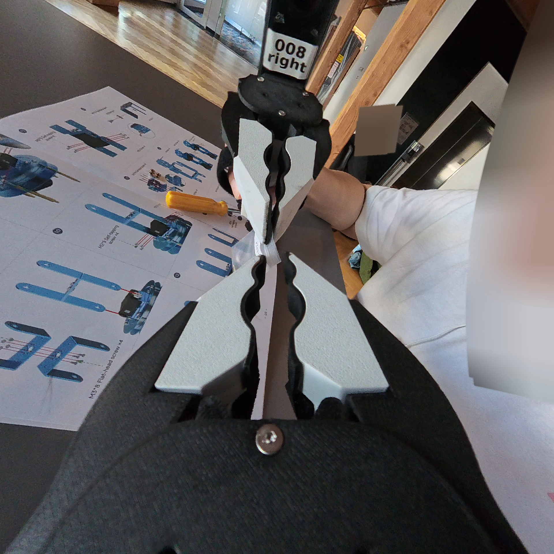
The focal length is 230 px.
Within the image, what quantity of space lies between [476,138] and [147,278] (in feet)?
19.99

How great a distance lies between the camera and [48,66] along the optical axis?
0.998 ft

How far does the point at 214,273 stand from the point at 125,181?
5.65 inches

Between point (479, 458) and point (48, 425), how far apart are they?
11.58 inches

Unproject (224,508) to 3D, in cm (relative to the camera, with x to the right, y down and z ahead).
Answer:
(-0.9, 4.1, 4.1)

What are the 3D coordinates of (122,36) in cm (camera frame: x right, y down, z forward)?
(-218.4, -339.6, 328.6)

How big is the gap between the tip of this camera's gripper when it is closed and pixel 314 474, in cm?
12.0

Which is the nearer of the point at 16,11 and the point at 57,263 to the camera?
the point at 57,263

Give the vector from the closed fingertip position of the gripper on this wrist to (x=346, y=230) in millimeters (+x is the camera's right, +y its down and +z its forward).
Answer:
(138, -78, 306)

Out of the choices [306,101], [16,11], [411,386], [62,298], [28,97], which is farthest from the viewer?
[16,11]

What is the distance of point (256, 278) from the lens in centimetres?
11.7

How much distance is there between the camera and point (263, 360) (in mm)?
200

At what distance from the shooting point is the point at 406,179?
493.3cm

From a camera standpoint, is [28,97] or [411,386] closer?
[411,386]

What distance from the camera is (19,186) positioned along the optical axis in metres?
0.17

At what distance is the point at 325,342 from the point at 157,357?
54 millimetres

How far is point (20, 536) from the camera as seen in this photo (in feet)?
0.14

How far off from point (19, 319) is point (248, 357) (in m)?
0.16

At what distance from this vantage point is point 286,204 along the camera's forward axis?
15.7 centimetres

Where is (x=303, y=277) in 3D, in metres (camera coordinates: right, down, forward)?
(0.012, 0.000, 0.109)

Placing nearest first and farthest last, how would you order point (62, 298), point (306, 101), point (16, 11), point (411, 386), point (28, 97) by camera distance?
point (411, 386) < point (62, 298) < point (306, 101) < point (28, 97) < point (16, 11)

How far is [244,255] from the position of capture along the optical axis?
0.18 metres

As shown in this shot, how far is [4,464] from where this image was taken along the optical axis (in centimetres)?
10.6

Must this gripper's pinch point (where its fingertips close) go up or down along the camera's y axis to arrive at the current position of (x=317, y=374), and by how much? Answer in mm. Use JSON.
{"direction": "down", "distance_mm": 43}

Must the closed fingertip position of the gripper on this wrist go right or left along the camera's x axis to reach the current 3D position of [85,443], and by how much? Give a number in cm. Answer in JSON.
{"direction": "left", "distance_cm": 4.3}

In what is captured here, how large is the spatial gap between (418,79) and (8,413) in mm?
5439
